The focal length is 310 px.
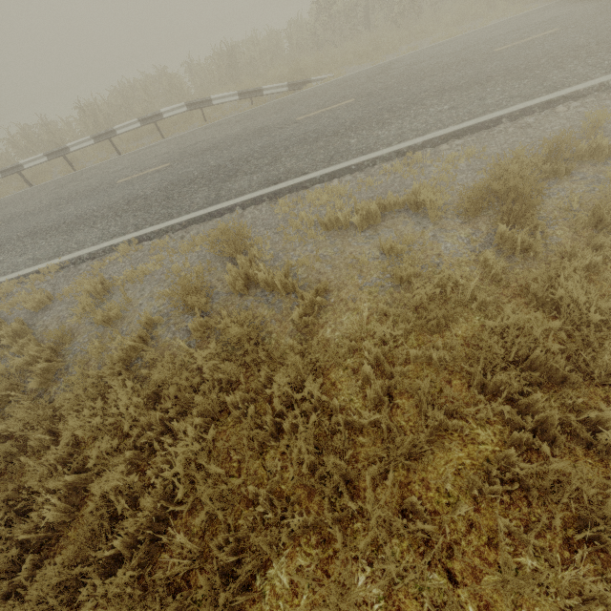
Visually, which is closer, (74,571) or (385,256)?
(74,571)

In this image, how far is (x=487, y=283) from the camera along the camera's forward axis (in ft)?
13.1

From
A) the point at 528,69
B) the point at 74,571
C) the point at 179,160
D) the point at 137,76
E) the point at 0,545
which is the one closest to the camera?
the point at 74,571

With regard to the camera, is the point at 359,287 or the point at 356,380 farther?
the point at 359,287

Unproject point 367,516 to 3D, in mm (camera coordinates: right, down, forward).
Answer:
(520, 1785, 2578)

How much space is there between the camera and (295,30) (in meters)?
16.0

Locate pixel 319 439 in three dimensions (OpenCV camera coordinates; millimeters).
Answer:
(147, 1427, 3250)

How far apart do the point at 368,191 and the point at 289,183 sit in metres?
1.78

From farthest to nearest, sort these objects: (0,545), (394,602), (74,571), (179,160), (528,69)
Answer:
(179,160), (528,69), (0,545), (74,571), (394,602)

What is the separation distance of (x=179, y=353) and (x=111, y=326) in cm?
163

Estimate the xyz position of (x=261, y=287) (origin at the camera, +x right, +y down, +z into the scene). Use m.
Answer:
(-0.70, -0.28, 4.84)

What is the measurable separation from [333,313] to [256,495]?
2.33 metres

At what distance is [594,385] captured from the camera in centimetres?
293

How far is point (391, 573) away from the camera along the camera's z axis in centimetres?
228

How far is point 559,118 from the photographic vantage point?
5898 mm

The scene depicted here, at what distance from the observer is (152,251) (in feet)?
21.1

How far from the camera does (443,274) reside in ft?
12.4

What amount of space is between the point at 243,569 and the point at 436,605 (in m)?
1.51

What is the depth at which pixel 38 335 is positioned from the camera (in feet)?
18.2

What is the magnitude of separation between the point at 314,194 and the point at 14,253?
7961 millimetres

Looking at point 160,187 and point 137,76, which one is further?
point 137,76

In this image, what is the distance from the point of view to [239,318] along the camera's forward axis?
412 centimetres

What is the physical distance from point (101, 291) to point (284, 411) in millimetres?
4425
